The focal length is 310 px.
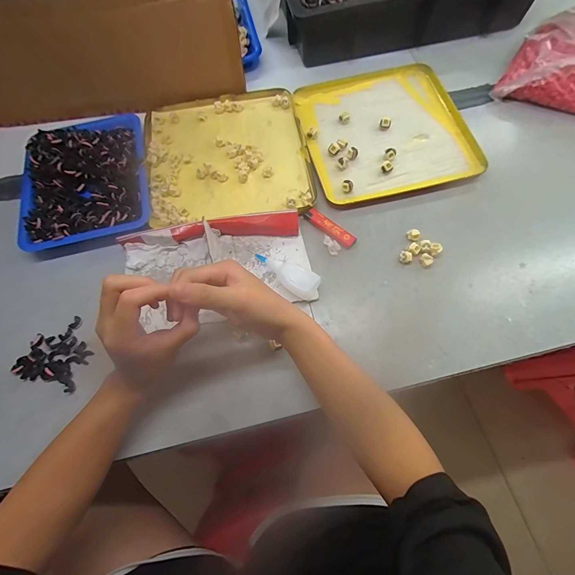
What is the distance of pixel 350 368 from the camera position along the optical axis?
1.039 ft

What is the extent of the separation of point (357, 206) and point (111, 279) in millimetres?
328

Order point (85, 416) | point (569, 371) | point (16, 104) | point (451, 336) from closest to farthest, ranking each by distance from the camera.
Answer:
point (85, 416)
point (451, 336)
point (16, 104)
point (569, 371)

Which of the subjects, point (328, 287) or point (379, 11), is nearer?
point (328, 287)

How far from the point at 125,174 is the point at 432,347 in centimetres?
46.7

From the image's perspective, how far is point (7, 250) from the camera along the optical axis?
40.6cm

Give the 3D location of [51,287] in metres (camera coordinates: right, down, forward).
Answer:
(-0.305, 0.000, 0.402)

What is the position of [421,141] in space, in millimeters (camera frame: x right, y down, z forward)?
(205, -223, 479)

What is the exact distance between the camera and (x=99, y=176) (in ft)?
1.471

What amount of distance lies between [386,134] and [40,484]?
0.599 metres

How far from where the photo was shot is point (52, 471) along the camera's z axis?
284 mm

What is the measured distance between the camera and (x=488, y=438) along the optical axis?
1036 mm

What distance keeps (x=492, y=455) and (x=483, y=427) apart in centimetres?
8.1

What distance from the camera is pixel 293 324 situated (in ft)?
0.986

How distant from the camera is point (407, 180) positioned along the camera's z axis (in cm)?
45.6

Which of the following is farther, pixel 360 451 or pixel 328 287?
pixel 328 287

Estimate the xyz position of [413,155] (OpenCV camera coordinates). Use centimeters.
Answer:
(19.0, -19.8, 47.0)

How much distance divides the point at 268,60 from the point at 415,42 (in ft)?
0.841

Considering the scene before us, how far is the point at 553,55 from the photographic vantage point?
477mm

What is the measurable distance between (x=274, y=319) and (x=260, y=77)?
1.566 ft

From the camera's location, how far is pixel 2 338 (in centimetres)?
37.7

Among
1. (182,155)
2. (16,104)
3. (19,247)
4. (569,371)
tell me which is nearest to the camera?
(19,247)
